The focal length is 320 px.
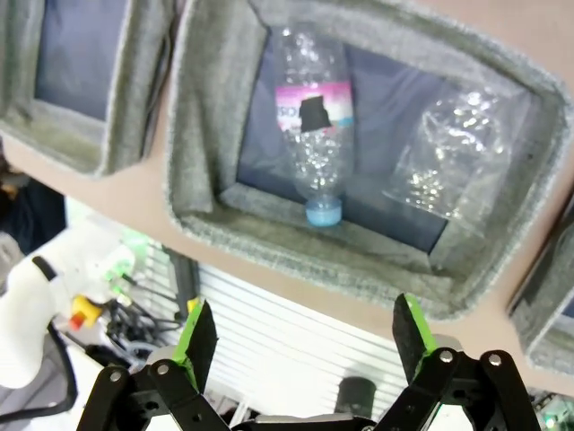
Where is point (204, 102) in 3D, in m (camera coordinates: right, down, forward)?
(-0.071, -0.106, 0.269)

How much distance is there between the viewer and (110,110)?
253 millimetres

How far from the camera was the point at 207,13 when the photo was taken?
0.673 ft

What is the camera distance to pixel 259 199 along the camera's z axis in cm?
32.6

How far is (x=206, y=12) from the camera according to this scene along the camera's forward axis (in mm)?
203

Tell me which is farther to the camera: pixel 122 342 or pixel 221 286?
pixel 122 342

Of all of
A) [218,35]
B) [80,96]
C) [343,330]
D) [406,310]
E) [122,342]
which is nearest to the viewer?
[406,310]

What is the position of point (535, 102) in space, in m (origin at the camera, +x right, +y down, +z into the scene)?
(0.201, -0.097, 0.195)

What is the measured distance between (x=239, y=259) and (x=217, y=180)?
10.7 cm

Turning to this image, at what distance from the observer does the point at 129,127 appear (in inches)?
11.41

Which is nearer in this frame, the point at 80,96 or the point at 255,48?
the point at 255,48

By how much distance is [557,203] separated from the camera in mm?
246

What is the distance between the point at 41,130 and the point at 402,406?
19.42 inches

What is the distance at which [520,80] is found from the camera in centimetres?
18.1

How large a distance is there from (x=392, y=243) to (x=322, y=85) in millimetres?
164

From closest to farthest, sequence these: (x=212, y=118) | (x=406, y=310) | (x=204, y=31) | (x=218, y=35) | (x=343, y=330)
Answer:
1. (x=406, y=310)
2. (x=204, y=31)
3. (x=218, y=35)
4. (x=212, y=118)
5. (x=343, y=330)

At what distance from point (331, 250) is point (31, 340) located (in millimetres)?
462

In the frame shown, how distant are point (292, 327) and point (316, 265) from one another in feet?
1.19

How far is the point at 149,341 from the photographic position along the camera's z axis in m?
0.72

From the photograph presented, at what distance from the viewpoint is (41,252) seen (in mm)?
468

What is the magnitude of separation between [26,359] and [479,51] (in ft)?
2.07

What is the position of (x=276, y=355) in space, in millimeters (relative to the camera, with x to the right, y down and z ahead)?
(-17, 269, 641)

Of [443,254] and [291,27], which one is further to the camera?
[443,254]
